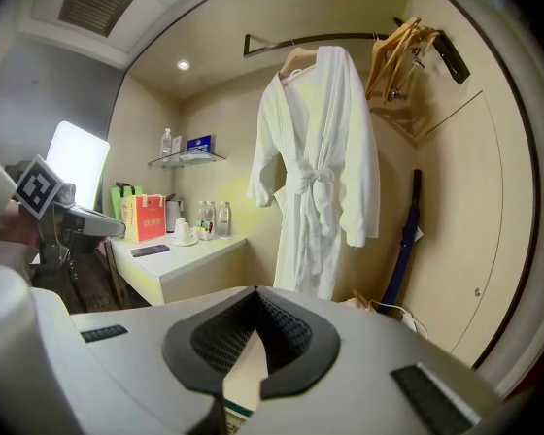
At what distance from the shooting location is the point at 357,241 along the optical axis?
1.105 feet

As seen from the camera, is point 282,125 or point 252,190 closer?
point 282,125

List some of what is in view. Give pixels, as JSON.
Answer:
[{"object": "rail", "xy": [310, 41]}]

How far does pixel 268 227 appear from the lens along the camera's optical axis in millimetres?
832

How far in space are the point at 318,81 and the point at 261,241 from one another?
0.786m

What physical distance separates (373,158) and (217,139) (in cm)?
92.8

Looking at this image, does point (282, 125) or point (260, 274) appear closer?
point (282, 125)

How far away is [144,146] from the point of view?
776 millimetres

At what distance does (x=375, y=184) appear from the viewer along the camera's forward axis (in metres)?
0.340

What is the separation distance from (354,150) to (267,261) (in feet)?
2.359

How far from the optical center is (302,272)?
0.427 metres

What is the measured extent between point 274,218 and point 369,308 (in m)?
0.629

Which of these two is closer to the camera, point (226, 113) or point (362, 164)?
point (362, 164)

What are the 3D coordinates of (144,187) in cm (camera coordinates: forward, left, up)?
(83.1, 91.7, 20.8)

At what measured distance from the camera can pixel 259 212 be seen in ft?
2.755

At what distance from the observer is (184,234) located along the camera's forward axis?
0.655 m

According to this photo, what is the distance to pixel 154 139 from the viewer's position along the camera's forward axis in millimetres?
843

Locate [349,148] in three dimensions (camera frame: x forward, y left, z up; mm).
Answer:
(337, -200, 174)
